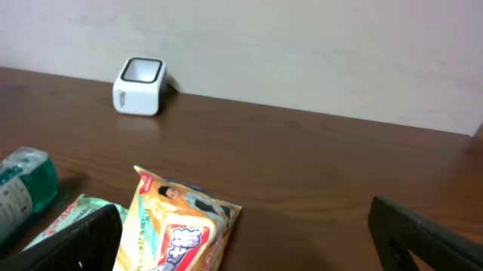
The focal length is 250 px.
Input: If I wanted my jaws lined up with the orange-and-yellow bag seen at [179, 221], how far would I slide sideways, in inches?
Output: left: 2.1 inches
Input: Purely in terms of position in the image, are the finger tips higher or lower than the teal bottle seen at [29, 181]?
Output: lower
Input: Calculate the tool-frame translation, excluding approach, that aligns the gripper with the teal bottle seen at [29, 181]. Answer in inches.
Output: left: 8.3 inches and down: 2.8 inches
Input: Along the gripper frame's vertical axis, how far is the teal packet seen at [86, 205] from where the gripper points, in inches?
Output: down: 3.7 inches
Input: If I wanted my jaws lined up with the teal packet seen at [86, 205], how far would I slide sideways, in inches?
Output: left: 6.0 inches
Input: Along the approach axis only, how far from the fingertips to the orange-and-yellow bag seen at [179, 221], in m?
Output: 0.091 metres
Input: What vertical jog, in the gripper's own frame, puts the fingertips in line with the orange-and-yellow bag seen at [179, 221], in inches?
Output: down: 3.5 inches
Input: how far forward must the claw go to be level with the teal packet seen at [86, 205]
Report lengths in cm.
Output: 11.8 centimetres
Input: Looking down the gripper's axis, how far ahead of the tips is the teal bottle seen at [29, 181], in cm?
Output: 12.8 centimetres
